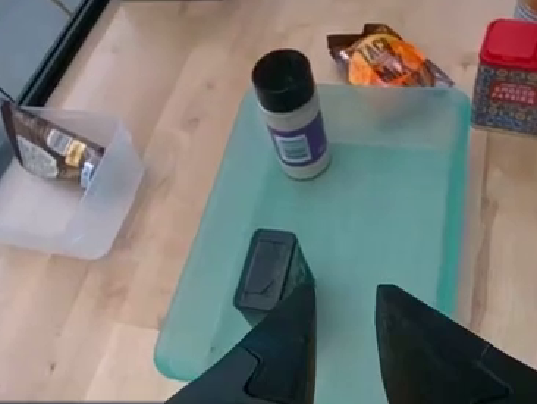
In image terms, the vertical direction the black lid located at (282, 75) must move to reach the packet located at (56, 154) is down.
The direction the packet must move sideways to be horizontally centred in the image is right.
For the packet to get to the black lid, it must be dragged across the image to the right.
